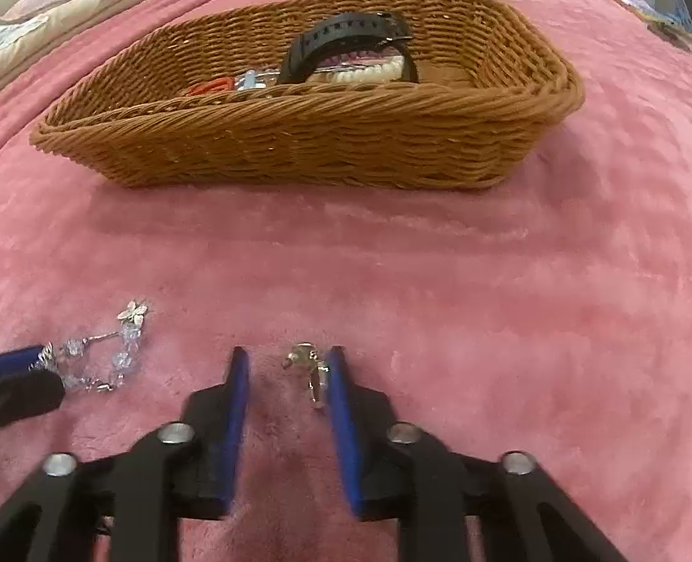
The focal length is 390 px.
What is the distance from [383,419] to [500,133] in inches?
4.19

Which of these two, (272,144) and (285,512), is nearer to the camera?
(285,512)

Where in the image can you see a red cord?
[213, 86]

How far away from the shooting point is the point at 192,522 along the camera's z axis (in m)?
0.095

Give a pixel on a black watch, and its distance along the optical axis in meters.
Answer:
(346,37), 0.127 meters

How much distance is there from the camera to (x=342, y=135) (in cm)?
14.4

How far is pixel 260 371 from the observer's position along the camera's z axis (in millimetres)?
126

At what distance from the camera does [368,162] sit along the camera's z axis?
0.161m

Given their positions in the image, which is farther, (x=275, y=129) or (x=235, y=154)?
(x=235, y=154)

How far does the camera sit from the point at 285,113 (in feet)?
0.407

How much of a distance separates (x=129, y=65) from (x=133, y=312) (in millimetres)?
205

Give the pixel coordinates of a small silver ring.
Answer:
[309, 362]

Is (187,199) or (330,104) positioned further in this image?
(187,199)

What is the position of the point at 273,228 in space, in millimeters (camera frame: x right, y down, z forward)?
(-32, -23, 166)

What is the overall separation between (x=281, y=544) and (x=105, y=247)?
0.165m

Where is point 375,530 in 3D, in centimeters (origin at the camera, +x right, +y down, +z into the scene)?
(1.1, 7.0, 9.2)

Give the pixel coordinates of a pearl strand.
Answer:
(368,71)

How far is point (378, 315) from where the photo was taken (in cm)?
13.6

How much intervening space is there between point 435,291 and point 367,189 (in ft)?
0.208

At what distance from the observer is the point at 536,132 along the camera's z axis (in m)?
0.126

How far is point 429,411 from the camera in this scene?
0.371ft
